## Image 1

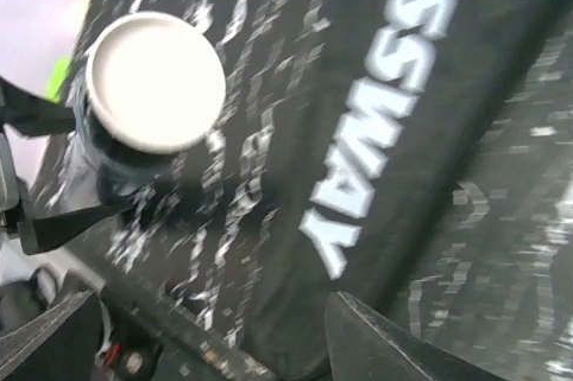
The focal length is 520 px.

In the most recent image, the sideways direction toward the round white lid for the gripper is left.
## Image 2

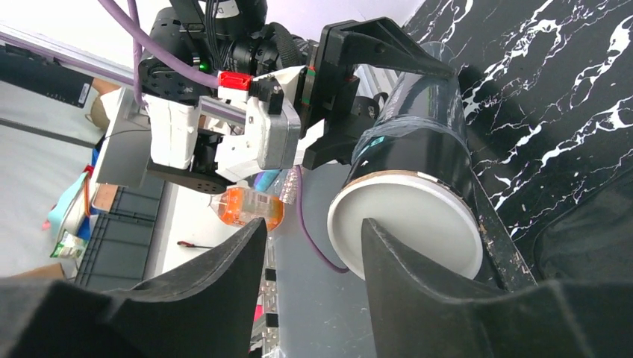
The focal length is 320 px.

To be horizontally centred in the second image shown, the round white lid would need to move left.
